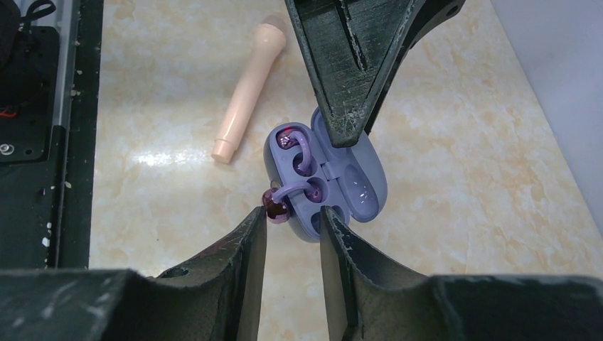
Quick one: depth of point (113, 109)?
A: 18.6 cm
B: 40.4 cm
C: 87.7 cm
B
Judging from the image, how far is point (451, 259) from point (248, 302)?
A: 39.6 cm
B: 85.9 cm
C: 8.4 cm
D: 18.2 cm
A
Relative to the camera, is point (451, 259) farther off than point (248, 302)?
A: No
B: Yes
B
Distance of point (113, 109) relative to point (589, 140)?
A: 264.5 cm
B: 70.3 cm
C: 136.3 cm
B
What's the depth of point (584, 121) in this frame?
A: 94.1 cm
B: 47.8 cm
B
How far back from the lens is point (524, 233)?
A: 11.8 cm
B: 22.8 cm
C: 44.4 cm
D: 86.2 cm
C
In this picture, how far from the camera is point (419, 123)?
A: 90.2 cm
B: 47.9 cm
B
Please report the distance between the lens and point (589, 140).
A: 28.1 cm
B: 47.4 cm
B
